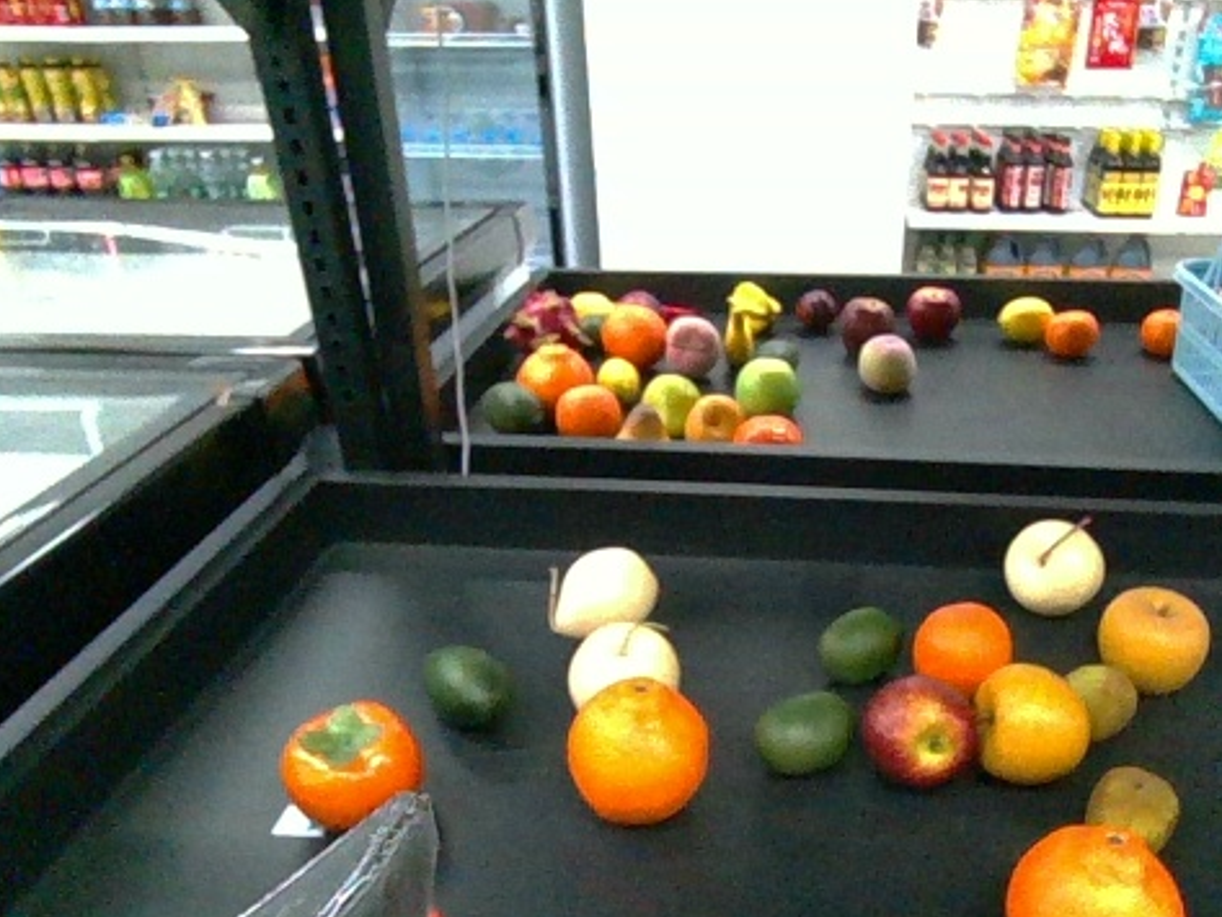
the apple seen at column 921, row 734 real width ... 0.08m.
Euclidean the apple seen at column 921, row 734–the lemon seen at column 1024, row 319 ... 1.29m.
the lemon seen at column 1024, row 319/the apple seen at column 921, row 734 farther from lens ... The lemon.
